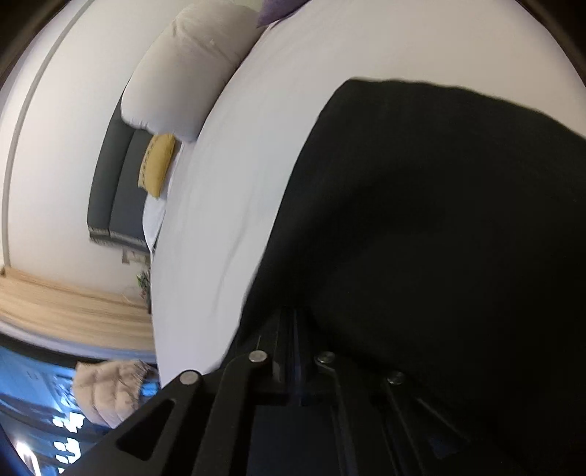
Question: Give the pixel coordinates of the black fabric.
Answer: (439, 238)

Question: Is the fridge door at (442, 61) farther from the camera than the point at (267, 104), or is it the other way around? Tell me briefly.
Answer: I don't see the fridge door anywhere in the frame.

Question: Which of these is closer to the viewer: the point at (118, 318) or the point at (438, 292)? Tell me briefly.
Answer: The point at (438, 292) is the nearer one.

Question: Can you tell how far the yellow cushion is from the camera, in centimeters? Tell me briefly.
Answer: Roughly 103.2cm from the viewpoint.

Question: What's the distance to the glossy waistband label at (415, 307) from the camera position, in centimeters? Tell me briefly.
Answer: This photo doesn't show any glossy waistband label.

